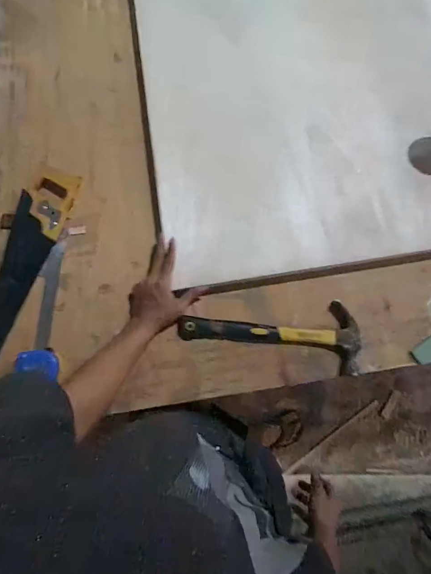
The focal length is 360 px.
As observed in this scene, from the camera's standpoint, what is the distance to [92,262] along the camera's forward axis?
2.303 feet

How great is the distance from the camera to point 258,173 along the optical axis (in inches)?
27.61

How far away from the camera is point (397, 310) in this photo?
27.62 inches

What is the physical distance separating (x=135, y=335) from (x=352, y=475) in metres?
1.172

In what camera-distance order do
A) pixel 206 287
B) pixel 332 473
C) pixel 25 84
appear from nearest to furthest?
pixel 206 287 → pixel 25 84 → pixel 332 473

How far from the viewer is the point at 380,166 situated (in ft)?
2.359

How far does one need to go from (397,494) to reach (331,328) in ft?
3.518

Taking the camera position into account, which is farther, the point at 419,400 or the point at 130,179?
the point at 419,400

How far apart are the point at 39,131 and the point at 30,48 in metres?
0.229

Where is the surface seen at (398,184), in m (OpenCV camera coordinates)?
(0.376, -0.212, 0.701)

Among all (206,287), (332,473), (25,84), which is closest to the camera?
(206,287)

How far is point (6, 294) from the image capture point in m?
0.682

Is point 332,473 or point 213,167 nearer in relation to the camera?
point 213,167

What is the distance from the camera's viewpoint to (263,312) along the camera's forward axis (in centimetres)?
69.3

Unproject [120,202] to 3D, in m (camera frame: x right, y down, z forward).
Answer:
(-0.192, -0.174, 0.714)

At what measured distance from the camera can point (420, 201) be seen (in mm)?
704

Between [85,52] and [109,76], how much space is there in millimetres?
89

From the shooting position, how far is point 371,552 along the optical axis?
1.348m

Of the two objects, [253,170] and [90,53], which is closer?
[253,170]

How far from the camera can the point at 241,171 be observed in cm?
69.8

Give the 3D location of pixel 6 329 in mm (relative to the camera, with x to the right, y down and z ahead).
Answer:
(-376, 71, 673)

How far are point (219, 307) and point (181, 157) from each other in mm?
301

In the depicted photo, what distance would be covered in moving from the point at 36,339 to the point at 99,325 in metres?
0.110
